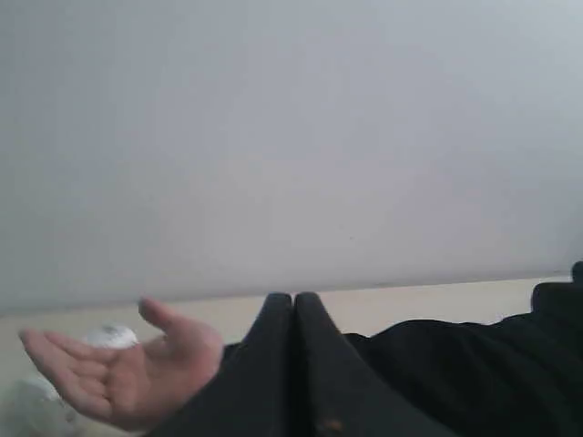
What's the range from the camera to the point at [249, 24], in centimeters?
59.2 cm
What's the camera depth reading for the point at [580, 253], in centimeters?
72.3 cm
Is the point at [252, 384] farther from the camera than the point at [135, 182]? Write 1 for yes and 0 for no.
0
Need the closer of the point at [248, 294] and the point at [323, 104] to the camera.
the point at [323, 104]
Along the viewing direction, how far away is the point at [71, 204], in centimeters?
66.5 cm
